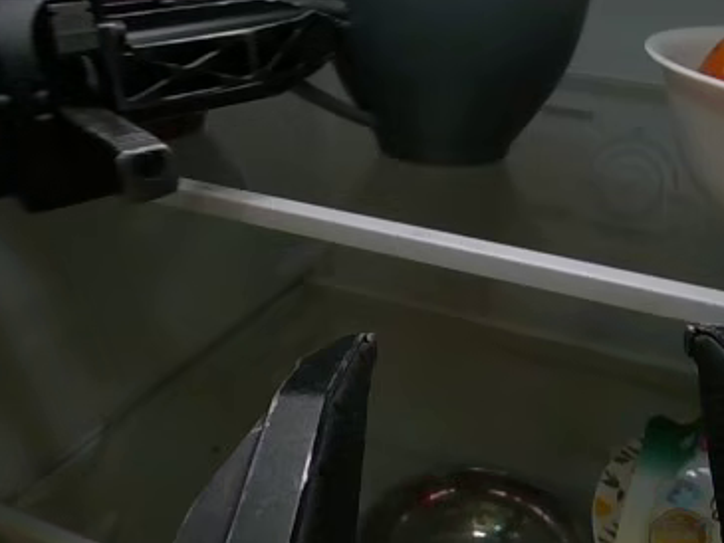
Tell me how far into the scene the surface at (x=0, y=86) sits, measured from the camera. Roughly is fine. 17 cm.
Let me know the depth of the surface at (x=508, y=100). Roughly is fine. 24 cm.
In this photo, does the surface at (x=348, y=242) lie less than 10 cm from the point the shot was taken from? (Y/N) N.
